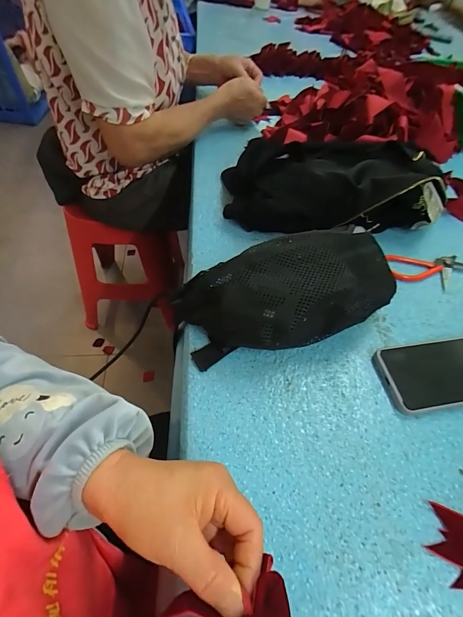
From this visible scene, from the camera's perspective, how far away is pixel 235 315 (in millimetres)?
328

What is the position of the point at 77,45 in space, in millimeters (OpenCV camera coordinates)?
(-220, -375, 450)

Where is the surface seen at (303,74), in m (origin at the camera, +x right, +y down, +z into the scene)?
(0.203, -0.661, 0.892)

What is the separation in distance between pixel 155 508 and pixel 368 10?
1554 mm

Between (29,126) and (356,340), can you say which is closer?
(356,340)

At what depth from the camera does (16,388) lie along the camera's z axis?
0.26 m

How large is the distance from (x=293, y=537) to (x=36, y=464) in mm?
212

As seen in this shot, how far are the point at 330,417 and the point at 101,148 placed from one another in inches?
25.56

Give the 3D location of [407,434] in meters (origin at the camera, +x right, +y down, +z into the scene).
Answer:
(0.180, 0.129, 0.322)

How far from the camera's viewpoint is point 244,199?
1.543 feet

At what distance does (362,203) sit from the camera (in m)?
0.46

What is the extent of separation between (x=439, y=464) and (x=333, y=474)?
4.24 inches

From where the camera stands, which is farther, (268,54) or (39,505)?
(268,54)

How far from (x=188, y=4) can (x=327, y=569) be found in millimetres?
2343

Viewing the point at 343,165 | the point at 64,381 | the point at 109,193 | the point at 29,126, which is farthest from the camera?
the point at 29,126

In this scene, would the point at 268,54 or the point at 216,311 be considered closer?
the point at 216,311

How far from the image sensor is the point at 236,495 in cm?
21.5

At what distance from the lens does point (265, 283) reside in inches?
12.98

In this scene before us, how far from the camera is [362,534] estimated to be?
27.0 cm

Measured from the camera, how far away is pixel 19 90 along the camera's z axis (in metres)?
1.77

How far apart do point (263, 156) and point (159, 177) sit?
0.35 metres

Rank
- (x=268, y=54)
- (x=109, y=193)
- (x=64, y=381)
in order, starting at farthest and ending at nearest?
1. (x=268, y=54)
2. (x=109, y=193)
3. (x=64, y=381)

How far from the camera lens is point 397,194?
44.3cm
